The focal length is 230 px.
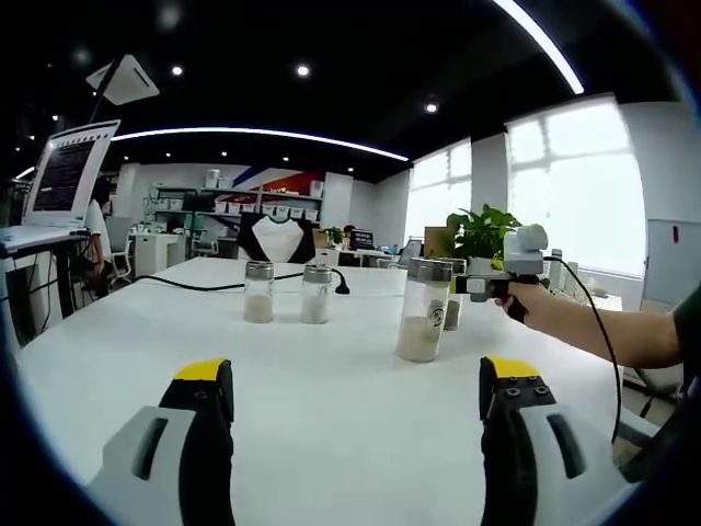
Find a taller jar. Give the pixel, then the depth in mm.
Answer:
(424, 310), 244 mm

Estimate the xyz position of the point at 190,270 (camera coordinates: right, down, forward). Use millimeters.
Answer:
(-538, 30, 590)

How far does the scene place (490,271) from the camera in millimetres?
828

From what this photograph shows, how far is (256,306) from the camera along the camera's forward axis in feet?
1.022

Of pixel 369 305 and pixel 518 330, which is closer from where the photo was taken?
pixel 518 330

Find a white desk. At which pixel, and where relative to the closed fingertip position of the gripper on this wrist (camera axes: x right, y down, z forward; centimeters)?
(329, 382), offset (-2.5, 6.5, 7.0)

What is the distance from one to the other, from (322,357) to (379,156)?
16.936 feet

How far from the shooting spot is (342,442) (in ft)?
0.392

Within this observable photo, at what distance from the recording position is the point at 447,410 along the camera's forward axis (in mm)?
157

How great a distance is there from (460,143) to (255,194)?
4.337 m

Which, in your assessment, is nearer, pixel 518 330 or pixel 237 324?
pixel 237 324

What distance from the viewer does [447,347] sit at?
0.292 m

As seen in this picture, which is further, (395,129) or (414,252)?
(395,129)

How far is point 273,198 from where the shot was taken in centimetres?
484.1

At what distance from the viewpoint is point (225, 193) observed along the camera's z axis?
454.7 centimetres

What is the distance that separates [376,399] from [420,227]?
13.364 feet

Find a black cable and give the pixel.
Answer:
(198, 288)

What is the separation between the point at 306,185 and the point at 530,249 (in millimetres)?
5495

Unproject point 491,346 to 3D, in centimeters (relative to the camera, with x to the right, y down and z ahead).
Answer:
(20.3, 13.1, 29.0)

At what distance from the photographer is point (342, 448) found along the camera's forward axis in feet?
0.371
